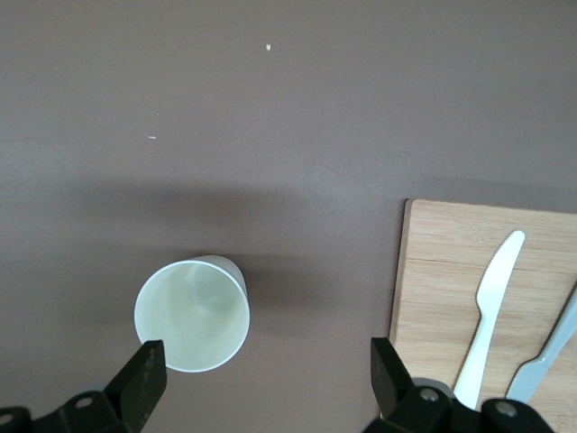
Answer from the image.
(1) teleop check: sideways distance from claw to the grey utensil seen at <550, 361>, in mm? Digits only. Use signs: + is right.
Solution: +244
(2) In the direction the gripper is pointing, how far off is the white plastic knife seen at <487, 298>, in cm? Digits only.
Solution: 13.4
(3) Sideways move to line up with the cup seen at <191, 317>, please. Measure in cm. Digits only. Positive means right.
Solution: -7.1
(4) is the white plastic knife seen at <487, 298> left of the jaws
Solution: no
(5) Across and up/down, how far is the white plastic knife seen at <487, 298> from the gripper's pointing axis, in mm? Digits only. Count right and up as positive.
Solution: [+184, -26]
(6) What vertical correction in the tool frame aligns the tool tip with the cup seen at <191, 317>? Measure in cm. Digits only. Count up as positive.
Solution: -3.8
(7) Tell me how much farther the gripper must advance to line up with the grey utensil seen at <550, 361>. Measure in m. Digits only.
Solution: 0.133
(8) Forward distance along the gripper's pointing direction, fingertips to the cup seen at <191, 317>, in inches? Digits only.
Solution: 4.9
